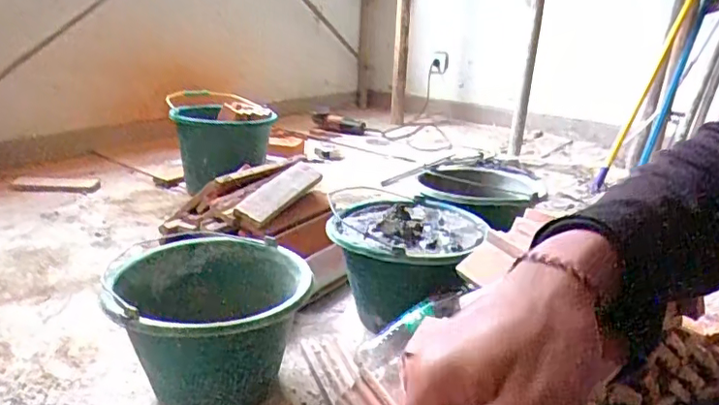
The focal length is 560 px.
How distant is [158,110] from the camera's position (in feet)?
6.843

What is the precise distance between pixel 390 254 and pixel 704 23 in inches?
57.40

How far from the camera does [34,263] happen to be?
1.164m

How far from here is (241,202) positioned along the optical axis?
1.095m

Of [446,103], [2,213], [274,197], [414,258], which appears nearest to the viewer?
[414,258]

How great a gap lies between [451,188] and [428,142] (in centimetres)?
126.6

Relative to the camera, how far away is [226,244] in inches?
34.58

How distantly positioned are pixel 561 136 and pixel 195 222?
1727mm

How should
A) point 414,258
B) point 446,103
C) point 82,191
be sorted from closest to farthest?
point 414,258 < point 82,191 < point 446,103

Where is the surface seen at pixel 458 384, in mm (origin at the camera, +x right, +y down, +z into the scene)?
(42, 77, 240)

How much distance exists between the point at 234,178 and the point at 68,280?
0.379 metres

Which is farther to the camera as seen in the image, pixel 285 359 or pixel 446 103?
pixel 446 103

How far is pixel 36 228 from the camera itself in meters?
1.317

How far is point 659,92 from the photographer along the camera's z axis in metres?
1.844

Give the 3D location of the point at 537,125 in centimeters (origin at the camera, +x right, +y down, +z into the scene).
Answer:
(75.0, -32.5, 238.3)

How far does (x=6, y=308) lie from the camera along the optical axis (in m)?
1.018

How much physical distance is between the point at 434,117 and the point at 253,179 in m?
1.849

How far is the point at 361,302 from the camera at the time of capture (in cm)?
99.4

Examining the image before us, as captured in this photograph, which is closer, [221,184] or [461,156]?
[221,184]

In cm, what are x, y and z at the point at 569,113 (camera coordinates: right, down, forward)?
(90.4, -38.2, 243.3)

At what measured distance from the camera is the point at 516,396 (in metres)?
0.222

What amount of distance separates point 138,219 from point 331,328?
2.291 feet

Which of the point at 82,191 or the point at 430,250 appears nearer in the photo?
the point at 430,250
